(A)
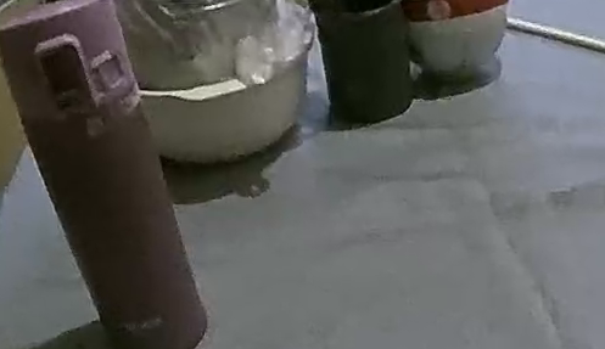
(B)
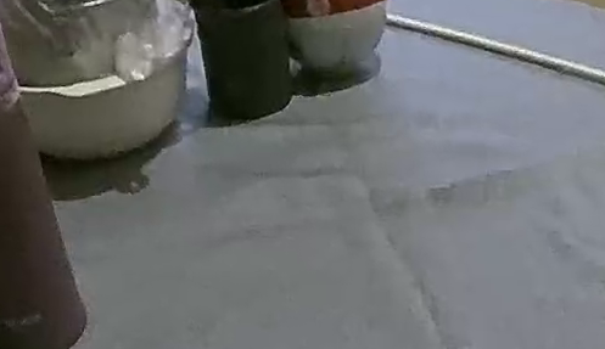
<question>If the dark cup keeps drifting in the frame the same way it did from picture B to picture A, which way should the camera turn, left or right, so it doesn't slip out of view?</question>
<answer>Right</answer>
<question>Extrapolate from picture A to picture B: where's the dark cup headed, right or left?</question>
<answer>Left</answer>
